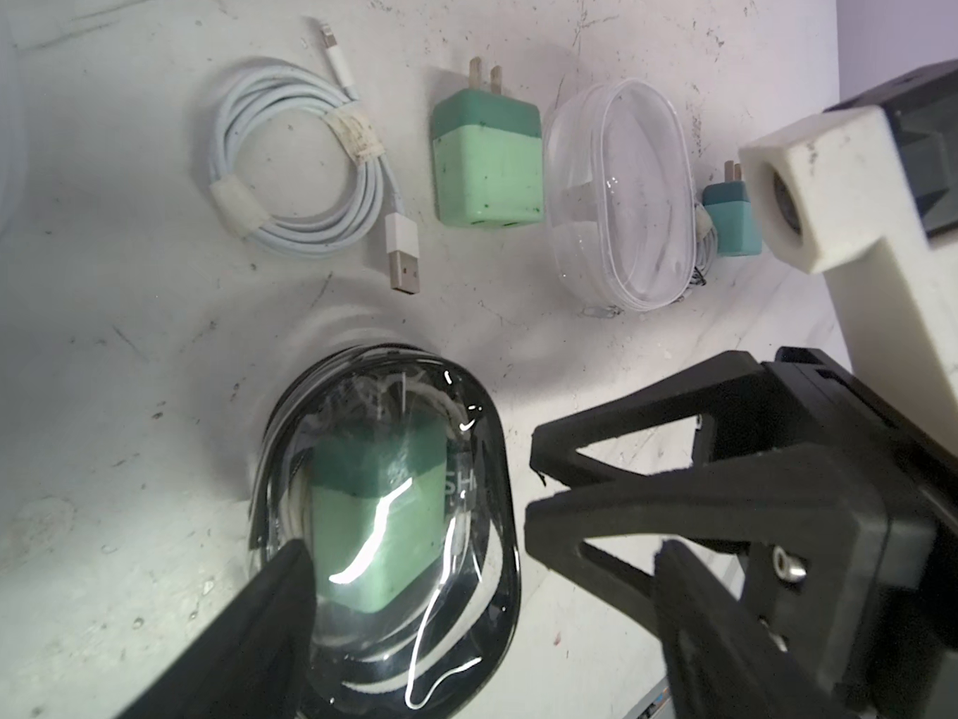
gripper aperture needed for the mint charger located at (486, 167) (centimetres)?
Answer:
4.5
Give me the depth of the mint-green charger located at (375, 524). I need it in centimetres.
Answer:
13.0
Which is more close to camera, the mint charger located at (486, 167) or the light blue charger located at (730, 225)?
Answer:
mint charger
